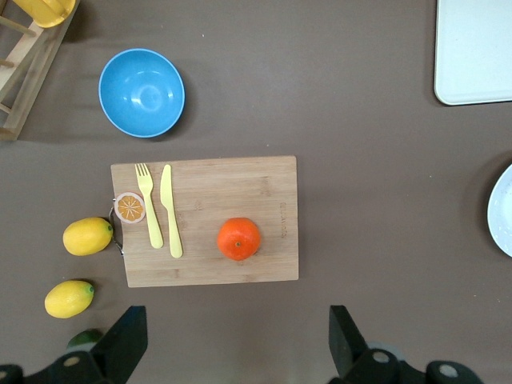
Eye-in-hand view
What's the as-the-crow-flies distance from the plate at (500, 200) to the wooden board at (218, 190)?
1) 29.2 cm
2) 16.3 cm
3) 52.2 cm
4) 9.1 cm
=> 3) 52.2 cm
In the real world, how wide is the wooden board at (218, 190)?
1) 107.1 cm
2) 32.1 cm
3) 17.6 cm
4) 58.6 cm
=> 2) 32.1 cm
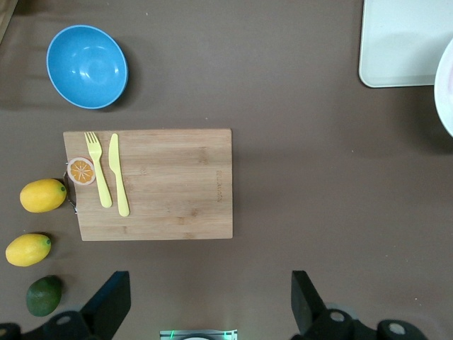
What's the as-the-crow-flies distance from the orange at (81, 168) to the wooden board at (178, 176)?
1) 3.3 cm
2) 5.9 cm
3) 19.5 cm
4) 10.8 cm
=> 3) 19.5 cm
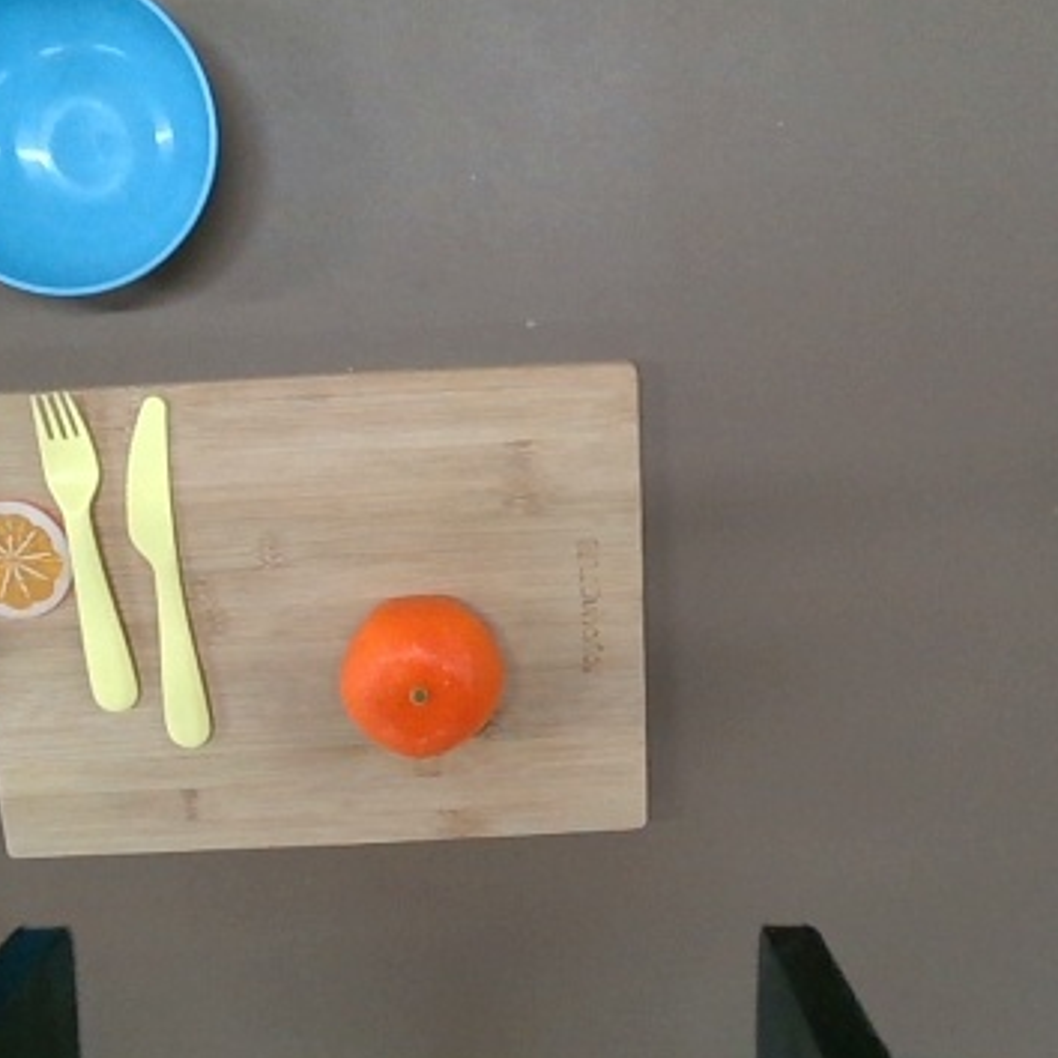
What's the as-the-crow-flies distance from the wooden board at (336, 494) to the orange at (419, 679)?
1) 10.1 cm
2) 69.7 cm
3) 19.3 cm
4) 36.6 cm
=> 1) 10.1 cm
